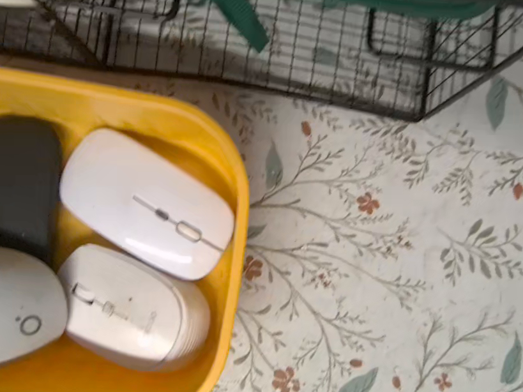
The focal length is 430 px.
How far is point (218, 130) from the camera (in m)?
0.234
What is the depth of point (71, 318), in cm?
26.6
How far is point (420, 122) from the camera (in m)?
0.303
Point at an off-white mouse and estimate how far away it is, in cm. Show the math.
Pixel: (140, 317)
Edges: (61, 281), (201, 344)
Size in pixels = √((201 − 61)² + (344 − 281)²) = 154 px
Physical size ≈ 9.5 cm
Distance = focal length × physical size ÷ size in pixels = 430 × 9.5 ÷ 154 = 26.5 cm
